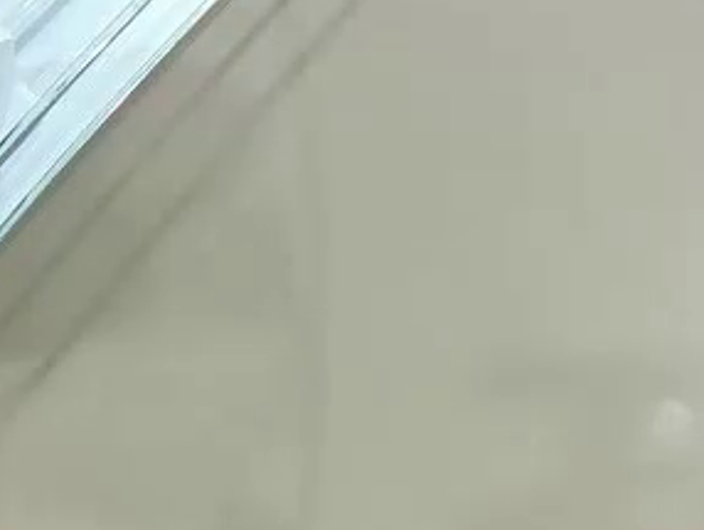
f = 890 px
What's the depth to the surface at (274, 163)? 11in
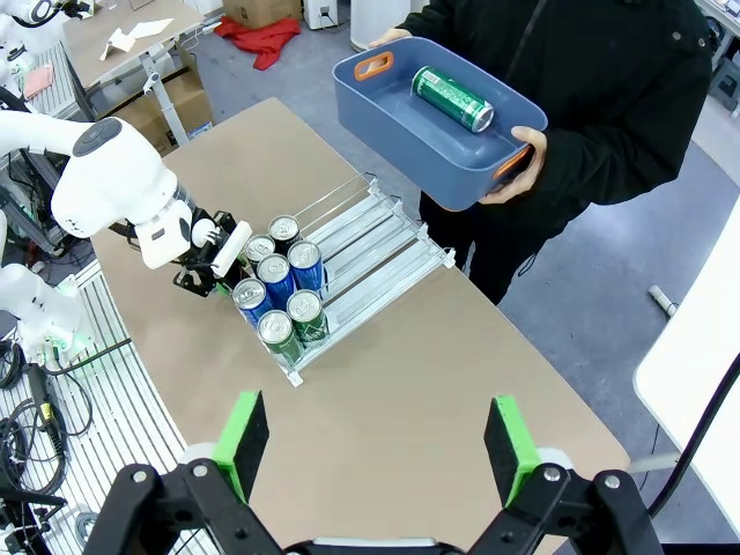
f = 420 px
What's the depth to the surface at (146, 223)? 19in
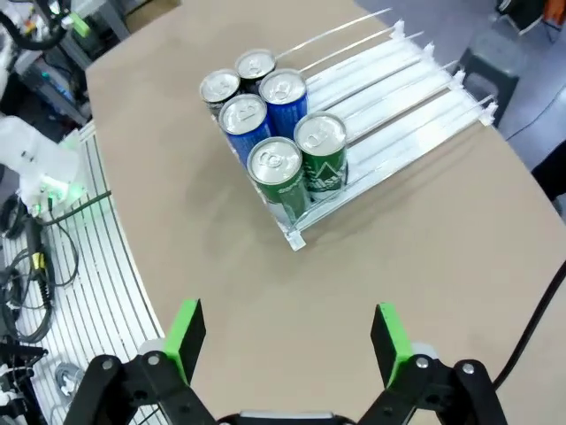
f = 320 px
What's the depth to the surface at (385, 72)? 19in
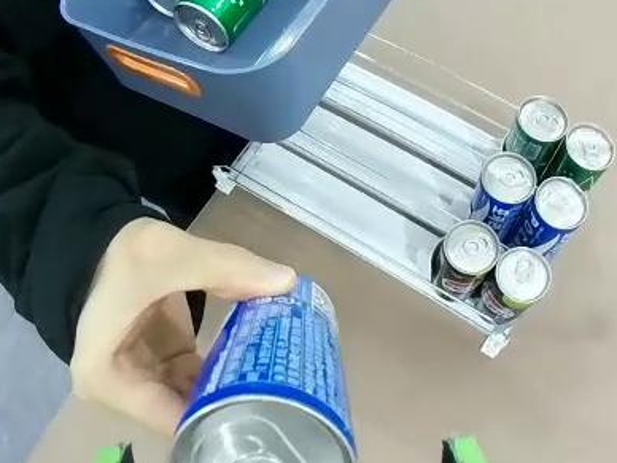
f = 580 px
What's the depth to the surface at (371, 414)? 23in
